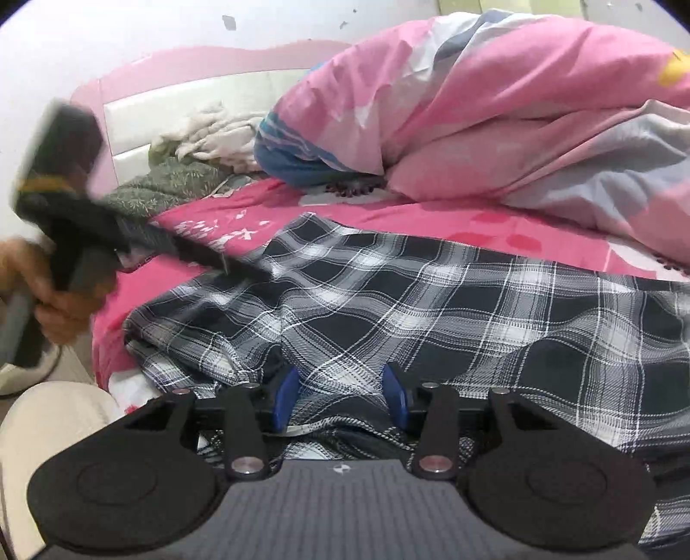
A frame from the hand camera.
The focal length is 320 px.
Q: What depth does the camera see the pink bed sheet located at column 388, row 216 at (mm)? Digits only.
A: 432
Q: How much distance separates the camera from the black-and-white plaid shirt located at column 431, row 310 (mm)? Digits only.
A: 197
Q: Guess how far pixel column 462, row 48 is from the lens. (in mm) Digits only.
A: 297
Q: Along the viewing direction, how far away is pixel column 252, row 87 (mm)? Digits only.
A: 995
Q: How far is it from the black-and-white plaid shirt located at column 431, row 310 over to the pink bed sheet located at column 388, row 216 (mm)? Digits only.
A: 265
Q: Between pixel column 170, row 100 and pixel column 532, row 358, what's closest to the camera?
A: pixel column 532, row 358
